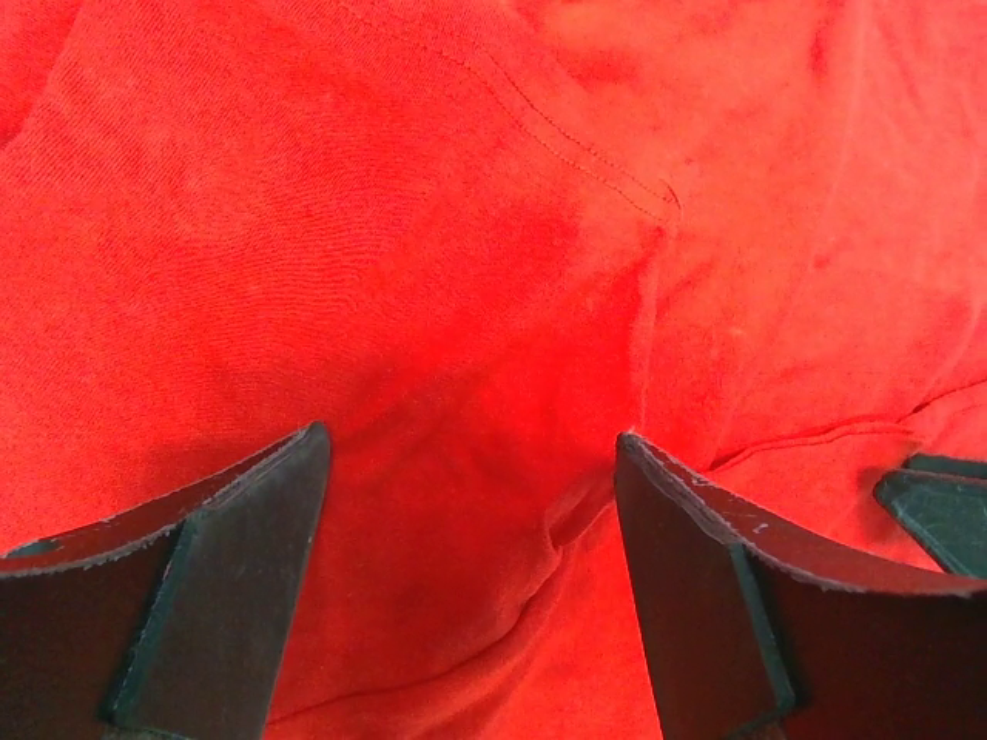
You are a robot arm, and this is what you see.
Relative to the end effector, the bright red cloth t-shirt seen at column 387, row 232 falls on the left.
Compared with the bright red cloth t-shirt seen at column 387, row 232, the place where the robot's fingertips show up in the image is lower.
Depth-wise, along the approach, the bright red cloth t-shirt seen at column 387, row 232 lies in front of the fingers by 0.04 m.
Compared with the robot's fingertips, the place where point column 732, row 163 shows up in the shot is higher.
